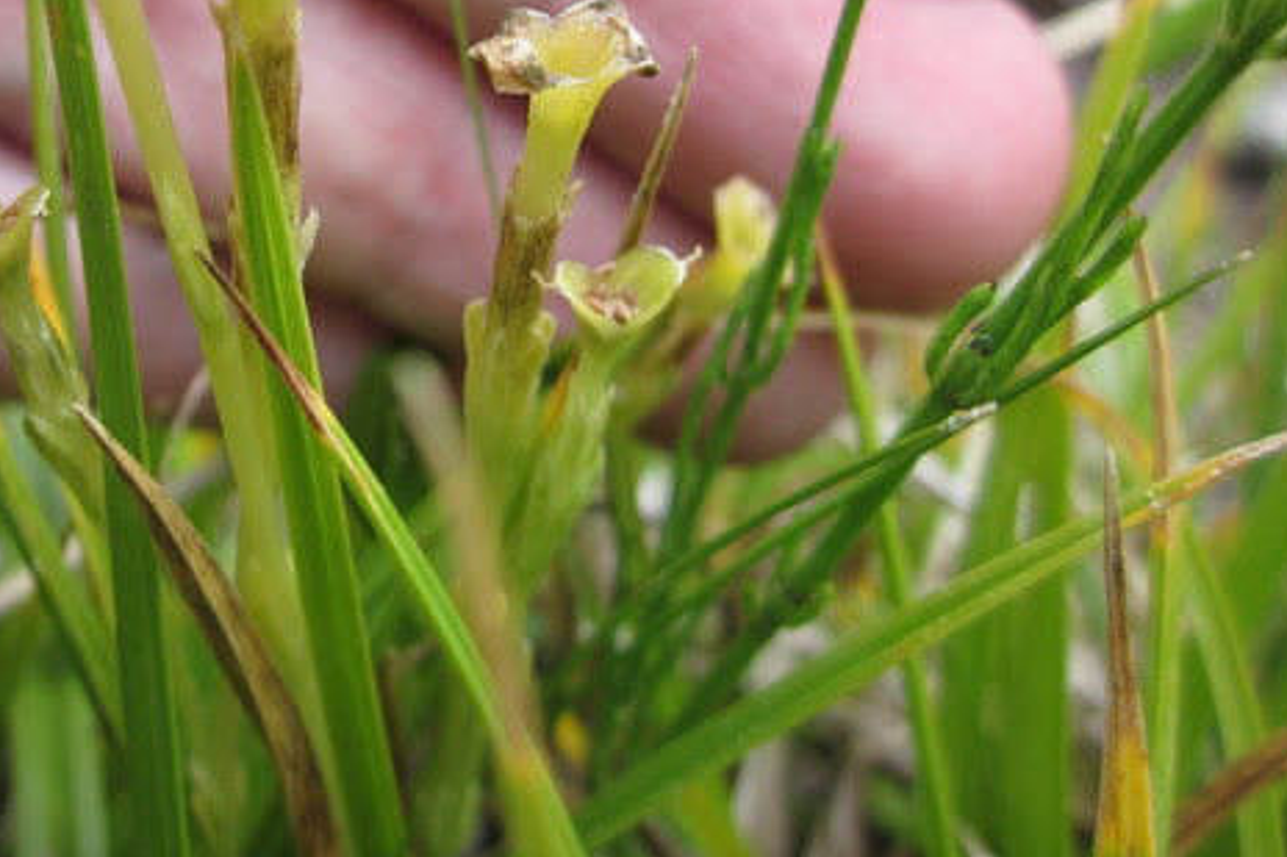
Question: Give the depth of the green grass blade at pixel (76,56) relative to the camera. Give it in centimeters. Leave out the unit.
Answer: 10.7

